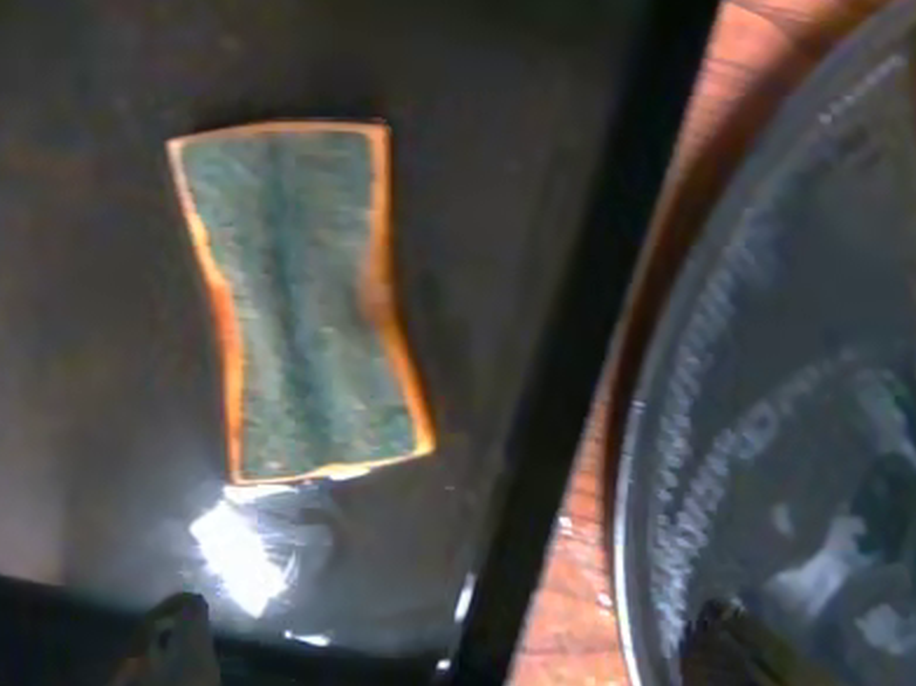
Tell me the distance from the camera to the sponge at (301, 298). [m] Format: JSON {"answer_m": 0.190}
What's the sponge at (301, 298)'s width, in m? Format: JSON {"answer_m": 0.045}
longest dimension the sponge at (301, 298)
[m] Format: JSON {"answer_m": 0.089}
